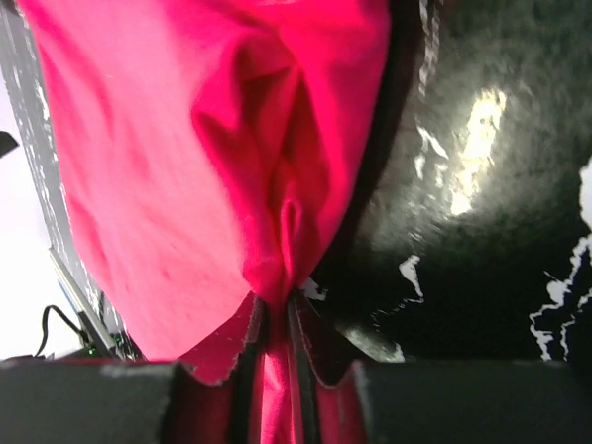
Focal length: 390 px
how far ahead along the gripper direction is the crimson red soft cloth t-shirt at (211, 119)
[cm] 1.7
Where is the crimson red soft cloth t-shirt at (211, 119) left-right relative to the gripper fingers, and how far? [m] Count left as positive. 0.018
